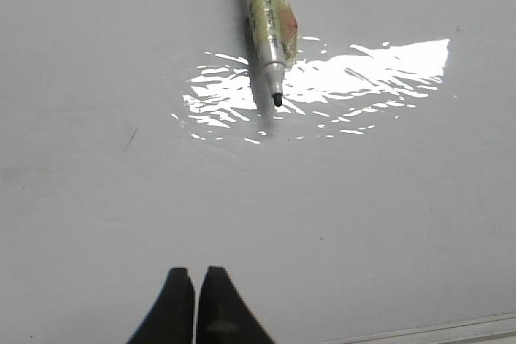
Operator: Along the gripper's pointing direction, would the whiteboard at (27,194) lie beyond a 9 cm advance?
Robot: yes
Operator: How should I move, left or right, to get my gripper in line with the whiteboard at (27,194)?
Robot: left
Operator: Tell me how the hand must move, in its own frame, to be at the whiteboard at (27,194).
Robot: left by 9.1 cm; down by 4.0 cm; forward by 15.4 cm
